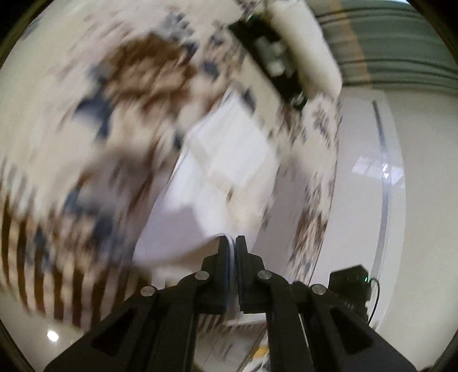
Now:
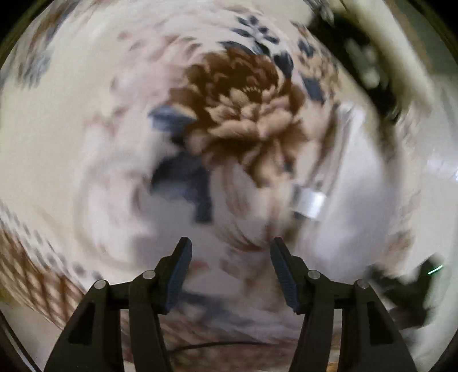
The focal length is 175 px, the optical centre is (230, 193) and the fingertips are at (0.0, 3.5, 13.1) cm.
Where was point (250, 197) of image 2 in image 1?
[138, 128]
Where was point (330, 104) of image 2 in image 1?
[224, 80]
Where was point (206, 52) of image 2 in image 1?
[134, 36]
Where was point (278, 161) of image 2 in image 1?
[164, 110]
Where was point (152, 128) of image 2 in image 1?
[85, 78]
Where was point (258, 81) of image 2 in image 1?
[162, 57]
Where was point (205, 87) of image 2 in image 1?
[125, 57]
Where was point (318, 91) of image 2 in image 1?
[214, 70]
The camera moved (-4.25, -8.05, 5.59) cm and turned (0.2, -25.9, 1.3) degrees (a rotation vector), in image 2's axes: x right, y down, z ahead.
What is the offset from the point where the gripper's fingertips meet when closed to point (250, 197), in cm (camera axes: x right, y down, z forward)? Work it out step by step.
Match in image 1: (138, 128)
Lens distortion: too large to triangulate
Estimated depth ≈ 15.8 cm
Right of the camera = (x - centre x) * depth / focal length = (250 - 230) * 15.8 / 175 = 1.8 cm
Down from the camera = (y - centre y) * depth / focal length = (197 - 193) * 15.8 / 175 = 0.4 cm
From the fingertips = (right, down, depth) - fingertips = (1.8, 0.4, 15.8) - (0.0, 3.5, 13.1) = (1.8, -3.1, 2.7) cm
Would the fingertips close on that exact spot? no
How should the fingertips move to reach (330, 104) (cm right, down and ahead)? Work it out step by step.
Match in image 1: (224, 80)
Lens distortion: large, but it mostly cancels out here
Without the rotation = (224, 80) rotated by (-0.2, 25.9, -1.3) degrees = (305, 70)
Disparity in y = 70 - 104 = -34 px
Pixels from centre = 70 - 193 = -123 px
Depth = (focal length * move down - pixels from centre * move ahead) / disparity = (175 * (-8.05) - (-123) * 5.59) / (-34) = (-1408.75 - (-687.57)) / (-34) = -721.18 / (-34) = 21.2 cm
Right of the camera ≈ 15.5 cm
Down from the camera ≈ -13.8 cm
From the fingertips = (right, down, depth) - fingertips = (15.5, -13.8, 21.2) - (0.0, 3.5, 13.1) = (15.5, -17.3, 8.1) cm
Would the fingertips close on that exact spot? no
